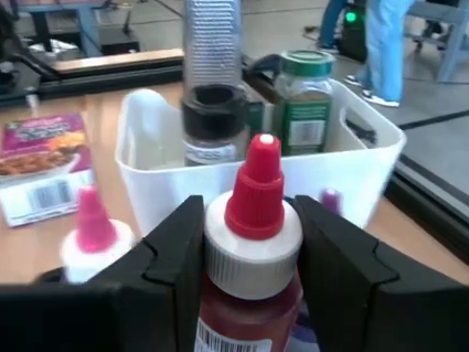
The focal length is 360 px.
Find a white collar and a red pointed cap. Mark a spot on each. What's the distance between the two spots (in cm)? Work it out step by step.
White collar: pixel (246, 269), depth ≈ 8.5 cm
Red pointed cap: pixel (252, 230), depth ≈ 8.7 cm
Difference across the image ≈ 0.9 cm
Depth difference = 8.7 - 8.5 = 0.2 cm
Total distance = sqrt(difference across the image^2 + depth difference^2) = sqrt(0.9^2 + 0.2^2) = 0.9 cm
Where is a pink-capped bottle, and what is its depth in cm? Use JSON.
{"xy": [93, 225], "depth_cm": 13.1}
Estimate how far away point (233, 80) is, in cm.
39.0
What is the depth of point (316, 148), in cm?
32.7
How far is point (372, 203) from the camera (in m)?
0.259
